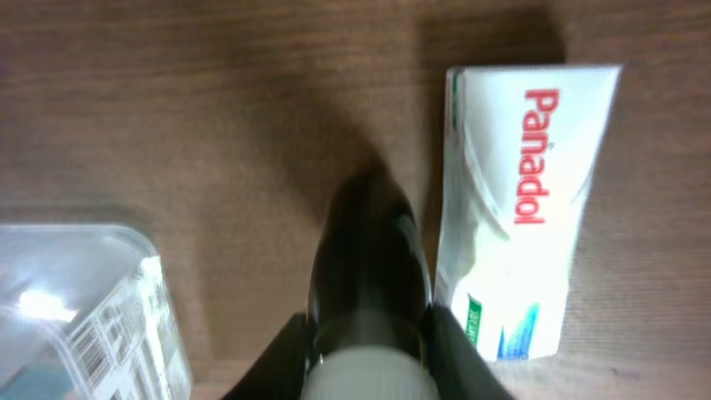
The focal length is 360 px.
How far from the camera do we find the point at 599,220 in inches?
6.60

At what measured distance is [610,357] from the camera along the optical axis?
0.652 feet

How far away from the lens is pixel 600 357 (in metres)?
0.199

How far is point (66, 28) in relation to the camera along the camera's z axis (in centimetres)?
13.8

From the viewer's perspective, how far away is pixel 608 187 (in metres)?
0.162

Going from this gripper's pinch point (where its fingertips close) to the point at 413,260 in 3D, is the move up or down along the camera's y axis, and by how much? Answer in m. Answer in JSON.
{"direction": "up", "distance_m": 0.017}

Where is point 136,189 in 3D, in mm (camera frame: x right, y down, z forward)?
(-98, -4, 163)

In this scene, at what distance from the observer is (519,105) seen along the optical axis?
0.119 metres

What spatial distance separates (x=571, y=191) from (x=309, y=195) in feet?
0.340

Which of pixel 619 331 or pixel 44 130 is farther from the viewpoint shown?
pixel 619 331

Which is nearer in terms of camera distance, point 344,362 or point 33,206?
point 344,362

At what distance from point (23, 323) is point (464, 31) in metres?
0.174

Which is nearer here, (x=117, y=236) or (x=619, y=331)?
(x=117, y=236)

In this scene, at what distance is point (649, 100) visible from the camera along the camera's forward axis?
0.147m

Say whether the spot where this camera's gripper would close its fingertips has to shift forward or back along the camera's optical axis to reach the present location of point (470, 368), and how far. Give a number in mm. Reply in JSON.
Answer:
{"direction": "back", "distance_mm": 31}

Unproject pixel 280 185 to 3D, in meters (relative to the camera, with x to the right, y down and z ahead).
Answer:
(-0.032, -0.006, 0.162)

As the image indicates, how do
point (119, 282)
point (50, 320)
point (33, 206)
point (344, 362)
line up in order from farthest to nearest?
point (33, 206) → point (119, 282) → point (50, 320) → point (344, 362)

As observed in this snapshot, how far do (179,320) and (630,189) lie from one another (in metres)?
0.230

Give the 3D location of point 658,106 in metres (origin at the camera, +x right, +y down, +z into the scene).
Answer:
(0.127, -0.038, 0.148)

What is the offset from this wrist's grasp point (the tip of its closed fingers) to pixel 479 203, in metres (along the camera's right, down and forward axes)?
(0.047, -0.033, 0.037)

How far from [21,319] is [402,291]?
0.358ft

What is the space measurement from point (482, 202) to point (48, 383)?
0.147 m

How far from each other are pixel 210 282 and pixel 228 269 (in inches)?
0.51

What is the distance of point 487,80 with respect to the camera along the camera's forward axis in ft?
0.388

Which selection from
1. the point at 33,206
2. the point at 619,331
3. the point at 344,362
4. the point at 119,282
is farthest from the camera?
the point at 619,331

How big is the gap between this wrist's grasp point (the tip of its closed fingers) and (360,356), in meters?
0.028

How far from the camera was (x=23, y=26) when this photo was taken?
0.454 feet
